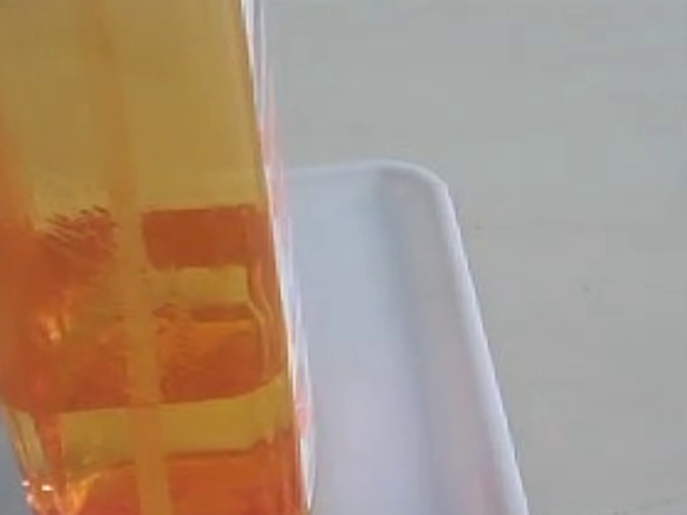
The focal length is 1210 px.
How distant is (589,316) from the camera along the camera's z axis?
16.46 inches

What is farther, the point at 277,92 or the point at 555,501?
the point at 277,92

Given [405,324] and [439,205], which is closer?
[405,324]

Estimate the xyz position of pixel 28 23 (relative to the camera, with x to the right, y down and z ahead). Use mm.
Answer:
(-62, -46, 246)

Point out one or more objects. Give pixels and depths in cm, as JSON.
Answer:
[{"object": "bottle", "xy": [109, 208], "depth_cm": 26.9}, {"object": "tray", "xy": [409, 405], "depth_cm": 38.6}]

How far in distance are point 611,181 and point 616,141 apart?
33 mm

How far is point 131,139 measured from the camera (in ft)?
0.85

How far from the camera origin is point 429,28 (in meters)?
0.63

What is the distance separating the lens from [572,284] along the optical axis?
17.14 inches

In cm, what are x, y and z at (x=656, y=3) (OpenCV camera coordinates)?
(16.4, -13.3, 63.8)

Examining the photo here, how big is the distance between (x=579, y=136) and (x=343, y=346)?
173mm

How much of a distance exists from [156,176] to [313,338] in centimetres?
16.3

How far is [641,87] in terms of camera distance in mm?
560

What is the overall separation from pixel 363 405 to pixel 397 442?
2.1cm

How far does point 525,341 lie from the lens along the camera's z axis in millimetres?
409

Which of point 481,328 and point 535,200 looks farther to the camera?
point 535,200

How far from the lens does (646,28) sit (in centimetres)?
61.3

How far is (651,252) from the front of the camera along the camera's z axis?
44.8 cm
